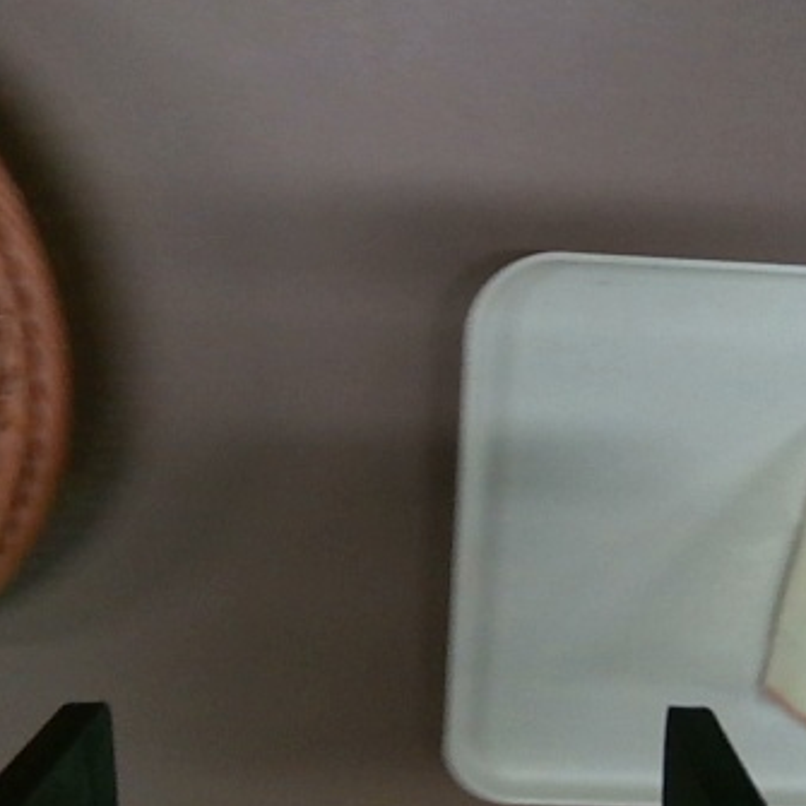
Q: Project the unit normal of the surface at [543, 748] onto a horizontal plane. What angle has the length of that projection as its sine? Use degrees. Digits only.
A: 3
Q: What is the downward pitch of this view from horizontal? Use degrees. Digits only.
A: 69
